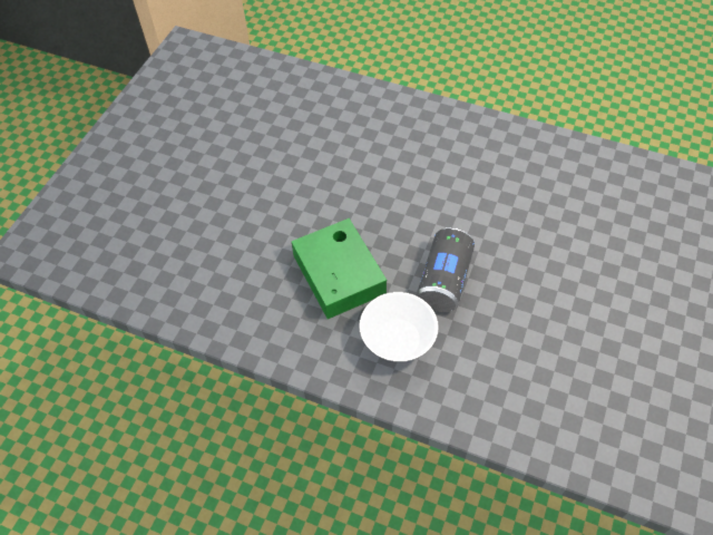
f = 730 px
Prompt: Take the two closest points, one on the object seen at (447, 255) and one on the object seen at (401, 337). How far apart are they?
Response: around 0.8 cm

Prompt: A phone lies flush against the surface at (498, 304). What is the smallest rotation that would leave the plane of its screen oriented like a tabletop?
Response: around 0 deg

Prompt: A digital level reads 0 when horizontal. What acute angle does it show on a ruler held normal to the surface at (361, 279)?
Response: around 90 deg

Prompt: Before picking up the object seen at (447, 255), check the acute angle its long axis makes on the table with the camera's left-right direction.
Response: around 73 deg

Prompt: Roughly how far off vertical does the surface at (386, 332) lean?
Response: around 89 deg

